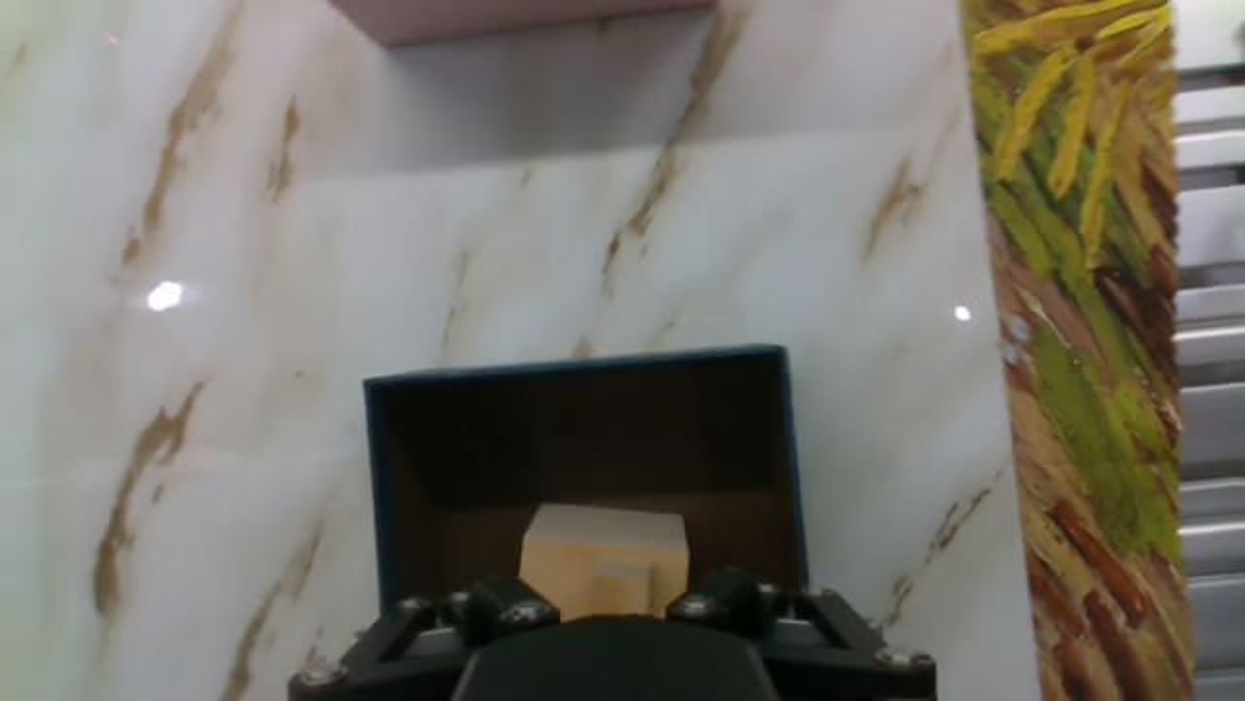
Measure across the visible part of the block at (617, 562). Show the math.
True span ≈ 5.9 cm
Endpoints: (520, 562), (687, 562)
Span in the image = 687 − 520 = 167 px
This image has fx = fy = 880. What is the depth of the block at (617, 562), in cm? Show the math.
Depth = focal length × true span / span in the image = 880 × 5.9 / 167 = 31.1 cm
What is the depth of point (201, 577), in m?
0.377
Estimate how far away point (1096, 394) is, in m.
0.359
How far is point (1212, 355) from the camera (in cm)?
35.8
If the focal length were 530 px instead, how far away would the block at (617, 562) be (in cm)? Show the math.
Depth = focal length × true span / span in the image = 530 × 5.9 / 167 = 18.7 cm
